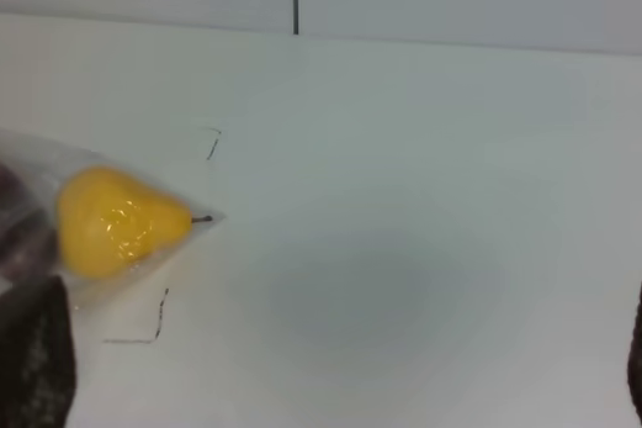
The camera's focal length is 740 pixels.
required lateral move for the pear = left
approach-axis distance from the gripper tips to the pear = 0.353m
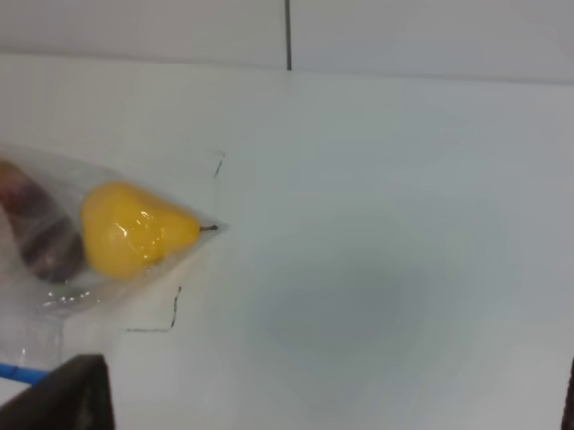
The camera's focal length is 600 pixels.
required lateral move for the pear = left
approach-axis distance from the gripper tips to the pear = 0.343m
